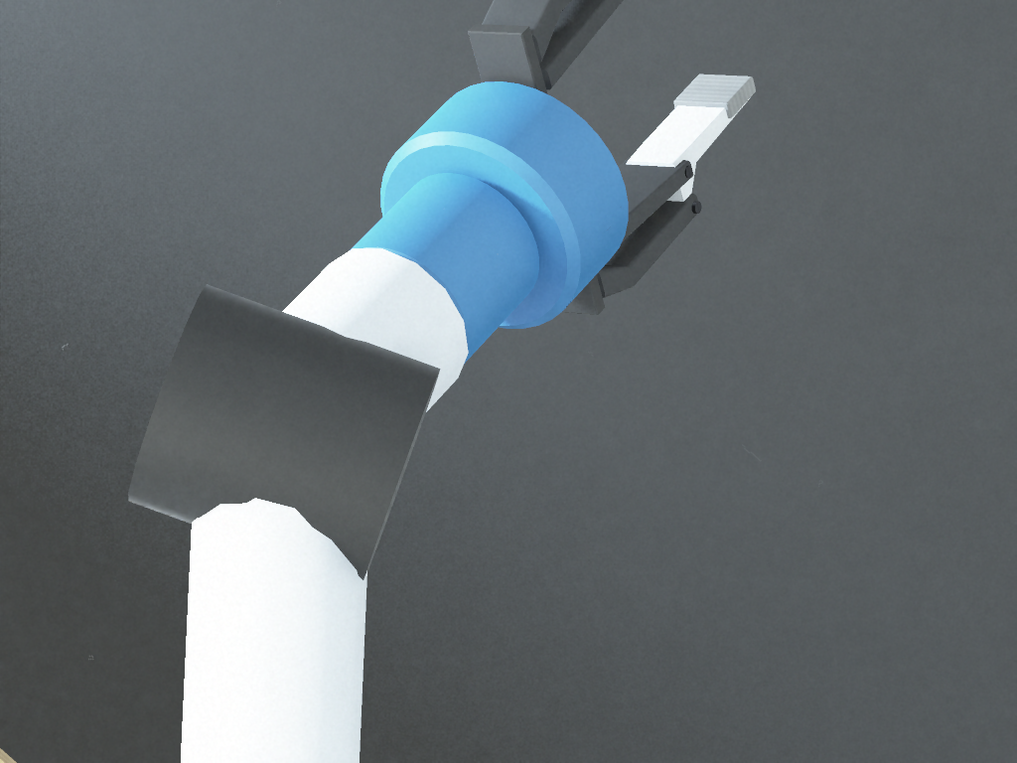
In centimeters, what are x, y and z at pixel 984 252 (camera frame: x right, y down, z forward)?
(25.7, -6.9, 250.4)

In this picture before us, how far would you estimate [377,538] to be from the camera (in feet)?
4.847

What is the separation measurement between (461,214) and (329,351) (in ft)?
0.312

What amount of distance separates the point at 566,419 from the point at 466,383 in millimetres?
57

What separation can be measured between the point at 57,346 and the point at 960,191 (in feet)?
1.621

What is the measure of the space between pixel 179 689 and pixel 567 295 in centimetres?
96.1

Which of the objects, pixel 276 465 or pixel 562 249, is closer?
pixel 276 465

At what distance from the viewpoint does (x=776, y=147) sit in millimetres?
2503

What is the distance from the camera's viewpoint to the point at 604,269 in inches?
64.59

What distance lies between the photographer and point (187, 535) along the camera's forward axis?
250.5 cm

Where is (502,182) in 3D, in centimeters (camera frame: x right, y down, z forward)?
(-0.2, -6.7, 156.9)

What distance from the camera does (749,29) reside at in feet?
8.212

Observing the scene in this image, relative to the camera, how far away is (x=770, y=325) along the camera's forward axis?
8.215 ft

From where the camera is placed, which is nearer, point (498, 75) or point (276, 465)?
point (276, 465)

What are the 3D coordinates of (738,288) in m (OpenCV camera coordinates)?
(0.124, -0.050, 2.504)

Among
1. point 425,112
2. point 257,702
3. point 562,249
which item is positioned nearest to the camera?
point 257,702

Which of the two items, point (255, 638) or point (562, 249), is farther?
point (562, 249)

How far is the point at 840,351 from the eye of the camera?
2504 millimetres

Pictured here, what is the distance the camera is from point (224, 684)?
147.1 centimetres

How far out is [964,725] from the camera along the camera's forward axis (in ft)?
8.220

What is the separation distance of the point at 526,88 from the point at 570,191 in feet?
0.144

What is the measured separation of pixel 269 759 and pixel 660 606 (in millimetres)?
1052

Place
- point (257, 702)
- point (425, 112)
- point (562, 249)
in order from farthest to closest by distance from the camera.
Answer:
point (425, 112)
point (562, 249)
point (257, 702)
